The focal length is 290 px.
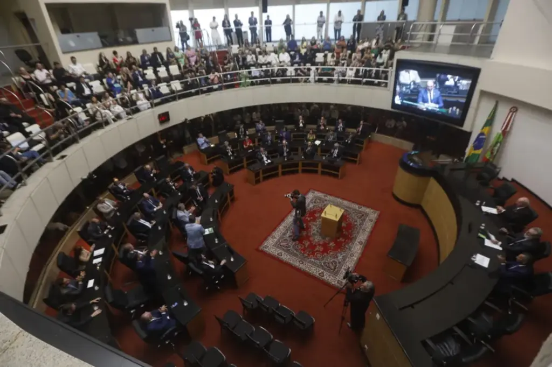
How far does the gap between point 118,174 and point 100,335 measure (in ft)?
22.4

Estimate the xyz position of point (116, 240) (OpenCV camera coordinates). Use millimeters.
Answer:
(-4287, 1531, 7785)

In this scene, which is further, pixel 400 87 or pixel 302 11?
pixel 302 11

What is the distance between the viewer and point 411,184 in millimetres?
9086

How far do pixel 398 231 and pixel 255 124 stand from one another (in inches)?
362

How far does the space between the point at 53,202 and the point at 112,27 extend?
1184 cm

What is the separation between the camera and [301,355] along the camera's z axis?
18.4 feet

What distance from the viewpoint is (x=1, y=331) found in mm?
1927

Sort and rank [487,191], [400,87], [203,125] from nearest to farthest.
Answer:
1. [487,191]
2. [400,87]
3. [203,125]

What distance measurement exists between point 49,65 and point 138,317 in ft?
36.6

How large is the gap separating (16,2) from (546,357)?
57.3 feet

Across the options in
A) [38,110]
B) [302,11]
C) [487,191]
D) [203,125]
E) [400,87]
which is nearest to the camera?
[487,191]

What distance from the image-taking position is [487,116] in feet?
30.0

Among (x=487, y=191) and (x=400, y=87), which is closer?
(x=487, y=191)

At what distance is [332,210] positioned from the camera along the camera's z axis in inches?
323

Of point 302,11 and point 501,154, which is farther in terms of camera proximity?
point 302,11

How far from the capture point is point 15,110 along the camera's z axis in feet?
24.7

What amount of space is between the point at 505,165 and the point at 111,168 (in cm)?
1285

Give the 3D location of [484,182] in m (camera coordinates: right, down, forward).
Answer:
(5.55, -0.04, 7.68)

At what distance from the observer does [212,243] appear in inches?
287

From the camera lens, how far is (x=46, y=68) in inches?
456

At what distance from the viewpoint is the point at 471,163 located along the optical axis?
27.5ft

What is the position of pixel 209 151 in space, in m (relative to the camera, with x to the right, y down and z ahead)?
(-2.79, -1.34, 12.12)
